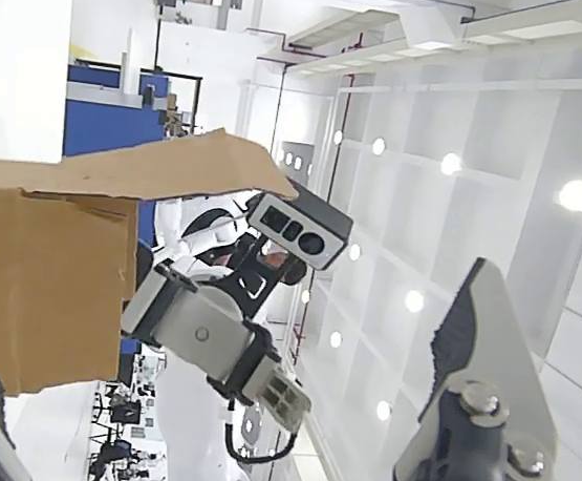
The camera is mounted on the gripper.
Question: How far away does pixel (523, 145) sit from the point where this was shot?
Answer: around 5.75m

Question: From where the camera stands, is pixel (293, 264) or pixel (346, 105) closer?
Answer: pixel (293, 264)

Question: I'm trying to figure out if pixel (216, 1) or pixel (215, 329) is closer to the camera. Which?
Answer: pixel (215, 329)

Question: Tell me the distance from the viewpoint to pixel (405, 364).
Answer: around 6.52m

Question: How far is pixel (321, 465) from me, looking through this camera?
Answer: around 7.27m

